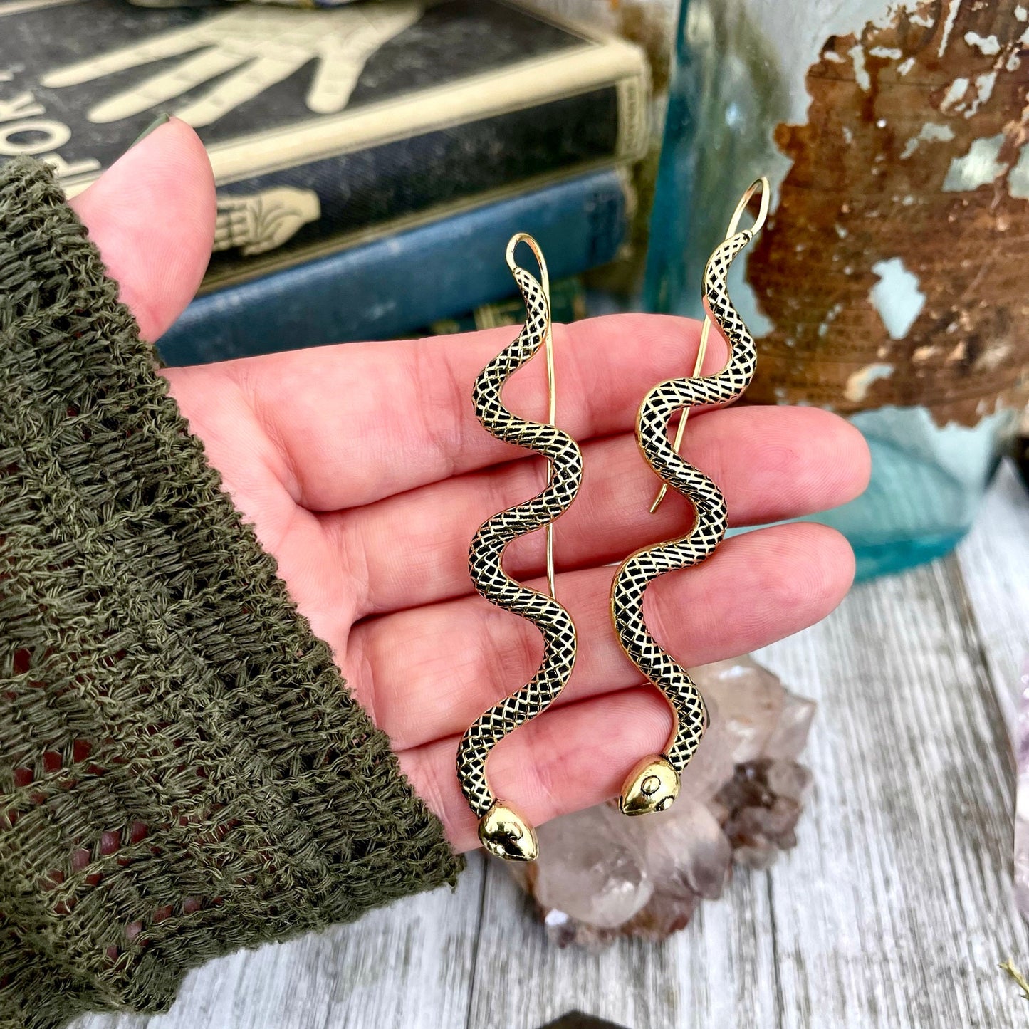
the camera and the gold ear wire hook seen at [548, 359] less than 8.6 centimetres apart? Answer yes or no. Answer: No.
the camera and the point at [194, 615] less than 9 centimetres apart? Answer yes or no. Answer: No.
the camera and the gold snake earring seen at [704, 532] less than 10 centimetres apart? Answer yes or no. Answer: No.
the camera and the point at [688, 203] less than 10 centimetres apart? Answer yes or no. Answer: No.
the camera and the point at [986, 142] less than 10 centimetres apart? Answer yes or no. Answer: No.
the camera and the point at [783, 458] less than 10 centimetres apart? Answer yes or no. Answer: No.
